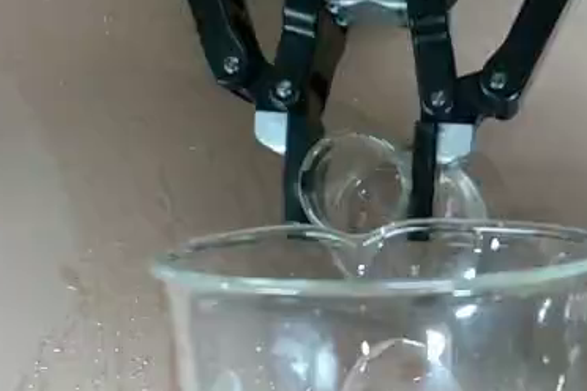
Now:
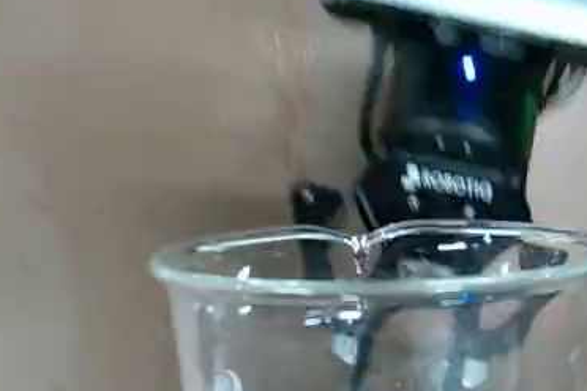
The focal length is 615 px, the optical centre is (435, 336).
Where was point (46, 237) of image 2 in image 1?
[21, 115]
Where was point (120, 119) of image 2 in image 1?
out of view
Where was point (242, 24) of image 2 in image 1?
out of view
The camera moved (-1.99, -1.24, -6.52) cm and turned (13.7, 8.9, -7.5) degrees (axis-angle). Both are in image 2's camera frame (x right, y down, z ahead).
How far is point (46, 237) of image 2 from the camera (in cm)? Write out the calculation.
Same point in image 1: (21, 115)
Lens distortion: small
With the camera's turn undone = (21, 115) rotated by (-13.7, -8.9, 7.5) degrees = (-72, 194)
Shift in x = -72 - 46 = -118 px
Pixels from centre = -72 - 435 = -507 px
Depth = (focal length × move right - pixels from centre × move ahead) / shift = (615 × (-1.99) - (-507) × (-6.52)) / (-118) = (-1223.85 - 3305.64) / (-118) = -4529.49 / (-118) = 38.4 cm
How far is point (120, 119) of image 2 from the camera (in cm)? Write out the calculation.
Same point in image 1: out of view, so can't triangulate
Depth ≈ 40.4 cm
